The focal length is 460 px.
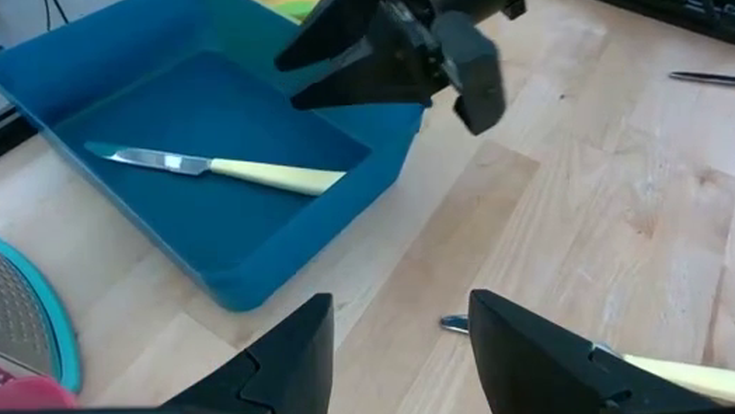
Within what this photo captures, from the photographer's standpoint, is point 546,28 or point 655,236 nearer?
point 655,236

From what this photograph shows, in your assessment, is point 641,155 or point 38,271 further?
point 641,155

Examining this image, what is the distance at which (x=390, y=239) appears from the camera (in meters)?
0.31

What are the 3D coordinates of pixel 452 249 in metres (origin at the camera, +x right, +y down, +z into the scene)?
(0.058, 0.029, 0.310)

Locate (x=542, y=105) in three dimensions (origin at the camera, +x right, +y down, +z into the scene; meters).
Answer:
(0.154, -0.089, 0.408)

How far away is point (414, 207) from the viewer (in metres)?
0.33

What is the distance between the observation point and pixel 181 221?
0.31 meters

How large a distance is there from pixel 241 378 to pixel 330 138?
0.32m

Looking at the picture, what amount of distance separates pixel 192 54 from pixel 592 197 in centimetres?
36.5

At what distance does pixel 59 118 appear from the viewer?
35.8 cm

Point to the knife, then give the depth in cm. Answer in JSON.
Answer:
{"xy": [219, 170], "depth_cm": 33.6}

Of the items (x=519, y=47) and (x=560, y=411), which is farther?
(x=519, y=47)

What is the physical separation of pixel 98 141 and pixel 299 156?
160mm

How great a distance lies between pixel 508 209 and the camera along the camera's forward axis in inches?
13.16

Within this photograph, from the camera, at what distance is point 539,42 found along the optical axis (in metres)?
0.47

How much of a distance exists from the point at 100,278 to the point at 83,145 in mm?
126

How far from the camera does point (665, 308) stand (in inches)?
11.50

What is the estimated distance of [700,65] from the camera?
459 millimetres
